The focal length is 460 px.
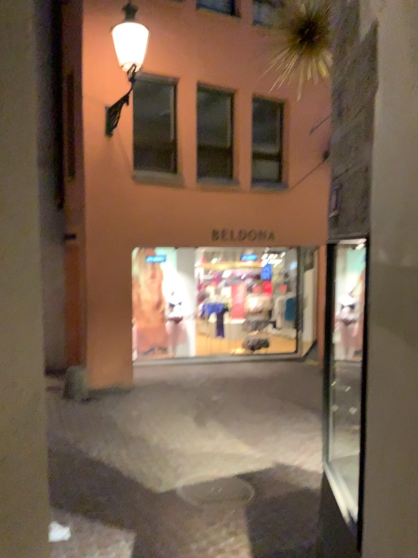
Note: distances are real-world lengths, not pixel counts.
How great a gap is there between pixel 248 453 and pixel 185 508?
1280 millimetres

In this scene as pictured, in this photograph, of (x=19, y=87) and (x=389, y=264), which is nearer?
(x=19, y=87)

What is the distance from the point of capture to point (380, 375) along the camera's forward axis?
1830mm

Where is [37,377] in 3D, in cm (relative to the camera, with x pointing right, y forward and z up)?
(-62, 169, -38)

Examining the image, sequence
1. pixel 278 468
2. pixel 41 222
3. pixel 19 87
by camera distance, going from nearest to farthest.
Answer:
pixel 19 87, pixel 41 222, pixel 278 468

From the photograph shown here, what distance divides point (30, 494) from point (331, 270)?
203 cm

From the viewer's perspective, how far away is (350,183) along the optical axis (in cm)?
245

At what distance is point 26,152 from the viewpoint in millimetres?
1595

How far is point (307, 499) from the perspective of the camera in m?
4.03

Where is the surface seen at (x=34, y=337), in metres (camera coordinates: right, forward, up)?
(-0.62, 1.65, -0.23)

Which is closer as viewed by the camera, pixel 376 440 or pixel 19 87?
pixel 19 87

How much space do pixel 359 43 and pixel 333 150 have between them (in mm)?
594

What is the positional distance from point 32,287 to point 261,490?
11.0 feet

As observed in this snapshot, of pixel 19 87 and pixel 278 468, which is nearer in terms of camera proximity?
pixel 19 87

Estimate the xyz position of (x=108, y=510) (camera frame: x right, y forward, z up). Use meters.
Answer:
(-0.79, 3.69, -1.88)

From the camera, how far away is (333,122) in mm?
2574

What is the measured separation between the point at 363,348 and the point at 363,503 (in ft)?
2.08

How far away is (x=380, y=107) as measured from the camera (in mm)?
1743

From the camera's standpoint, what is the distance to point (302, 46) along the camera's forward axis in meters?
3.90

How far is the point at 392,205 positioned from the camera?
1787 millimetres

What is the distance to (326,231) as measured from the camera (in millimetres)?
2715

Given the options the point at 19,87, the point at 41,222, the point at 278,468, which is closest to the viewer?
the point at 19,87

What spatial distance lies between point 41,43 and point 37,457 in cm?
153
